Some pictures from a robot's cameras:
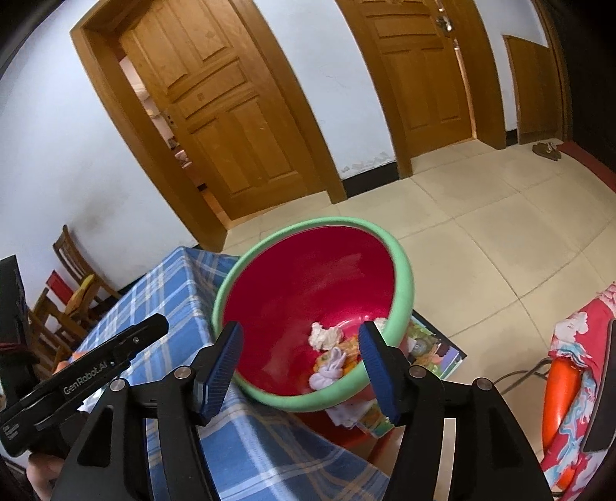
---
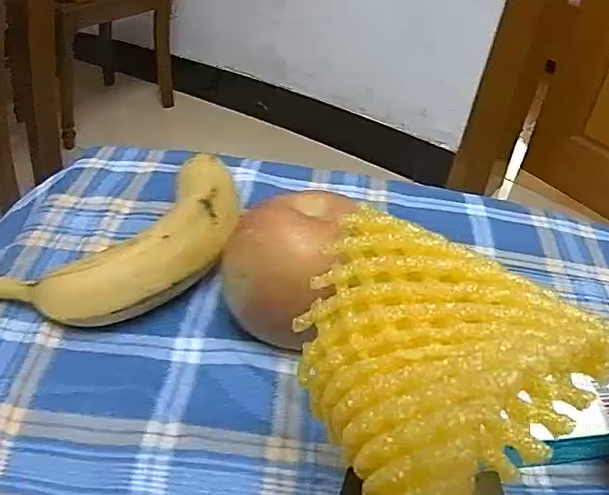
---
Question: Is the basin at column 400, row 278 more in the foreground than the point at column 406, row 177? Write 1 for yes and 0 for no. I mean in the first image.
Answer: 1

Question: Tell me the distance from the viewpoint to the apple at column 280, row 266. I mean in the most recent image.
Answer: 8.3 in from the camera.

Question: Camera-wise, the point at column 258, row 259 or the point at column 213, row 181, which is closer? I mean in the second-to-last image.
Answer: The point at column 258, row 259 is closer to the camera.

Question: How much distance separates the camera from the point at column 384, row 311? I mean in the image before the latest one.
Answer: The camera is 16.5 in from the point at column 384, row 311.

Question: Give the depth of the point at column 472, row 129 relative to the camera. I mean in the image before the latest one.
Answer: It's about 50.2 in away.

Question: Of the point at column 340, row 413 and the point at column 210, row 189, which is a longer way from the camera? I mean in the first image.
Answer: The point at column 210, row 189.

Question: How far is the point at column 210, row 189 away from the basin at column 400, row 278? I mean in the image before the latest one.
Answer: approx 66.7 in

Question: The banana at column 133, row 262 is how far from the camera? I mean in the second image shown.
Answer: 9.3 in from the camera.

